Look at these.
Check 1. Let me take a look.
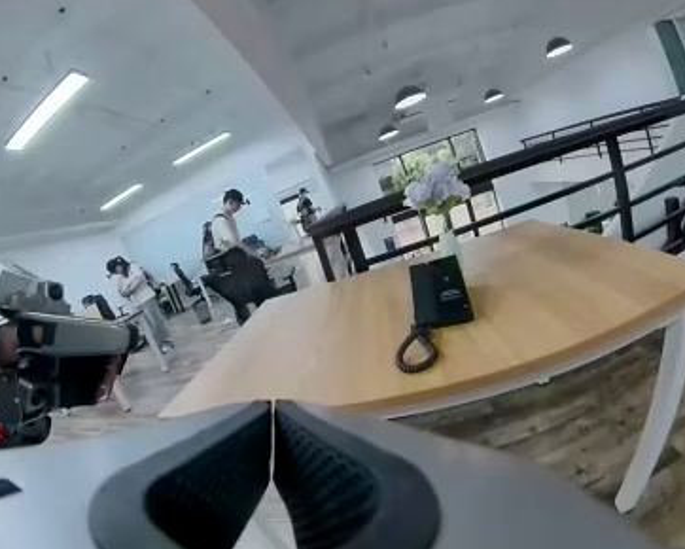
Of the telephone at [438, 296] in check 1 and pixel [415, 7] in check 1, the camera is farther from pixel [415, 7] in check 1.
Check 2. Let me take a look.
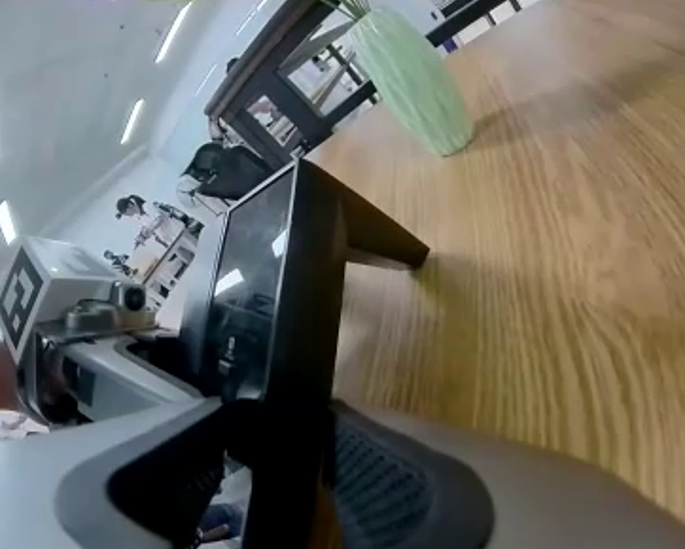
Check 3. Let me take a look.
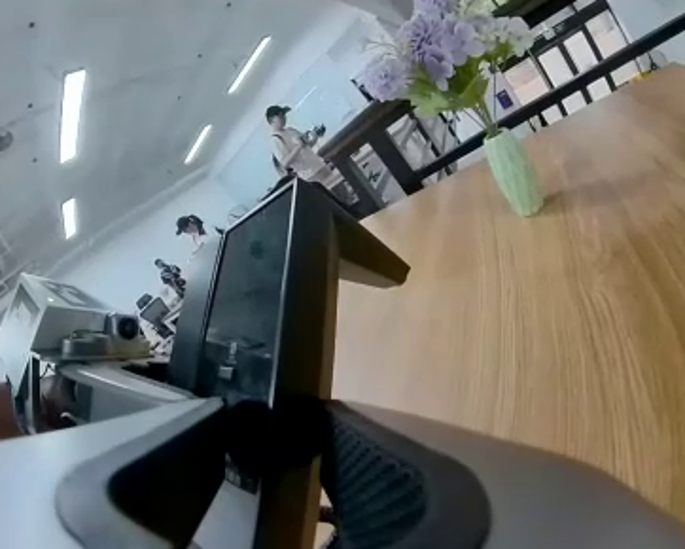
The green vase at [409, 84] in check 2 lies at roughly 0.19m from the camera.
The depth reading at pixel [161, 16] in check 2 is 2.77m.
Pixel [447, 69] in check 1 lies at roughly 5.13m from the camera.
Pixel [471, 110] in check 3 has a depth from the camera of 0.33m.
